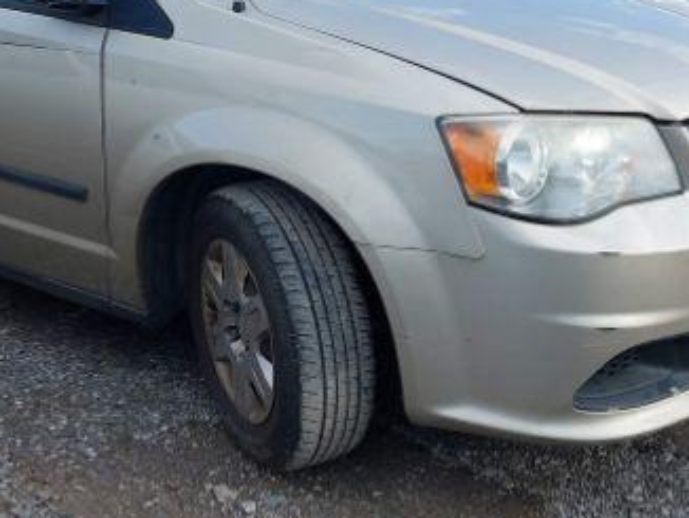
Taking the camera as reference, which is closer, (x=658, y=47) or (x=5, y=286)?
(x=658, y=47)

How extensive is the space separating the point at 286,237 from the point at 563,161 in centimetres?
63

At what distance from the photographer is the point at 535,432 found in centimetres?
254

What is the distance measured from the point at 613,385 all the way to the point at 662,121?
56 cm

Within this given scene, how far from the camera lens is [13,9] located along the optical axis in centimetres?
317

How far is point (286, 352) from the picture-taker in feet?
8.80

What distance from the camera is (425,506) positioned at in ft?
9.39

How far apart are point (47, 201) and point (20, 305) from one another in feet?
3.01

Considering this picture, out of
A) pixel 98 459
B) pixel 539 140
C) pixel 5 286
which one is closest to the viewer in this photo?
pixel 539 140

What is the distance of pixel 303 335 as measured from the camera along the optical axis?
2644 millimetres

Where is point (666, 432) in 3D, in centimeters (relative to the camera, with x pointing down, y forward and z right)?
(44, 318, 83)

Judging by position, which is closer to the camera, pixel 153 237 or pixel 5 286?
pixel 153 237

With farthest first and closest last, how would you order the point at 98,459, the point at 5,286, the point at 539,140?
the point at 5,286
the point at 98,459
the point at 539,140

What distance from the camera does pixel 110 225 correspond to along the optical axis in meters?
3.09

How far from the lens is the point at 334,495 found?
114 inches

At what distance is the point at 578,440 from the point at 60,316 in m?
2.01

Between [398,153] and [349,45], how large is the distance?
31 centimetres

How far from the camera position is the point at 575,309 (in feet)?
7.87

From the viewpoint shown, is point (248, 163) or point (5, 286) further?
point (5, 286)

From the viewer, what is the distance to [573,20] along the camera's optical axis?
9.27 feet

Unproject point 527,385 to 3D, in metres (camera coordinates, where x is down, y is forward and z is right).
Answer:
(0.26, 2.50, 0.37)

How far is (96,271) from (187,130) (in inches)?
24.9

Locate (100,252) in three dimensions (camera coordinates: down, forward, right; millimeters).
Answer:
(-16, 3172, -664)
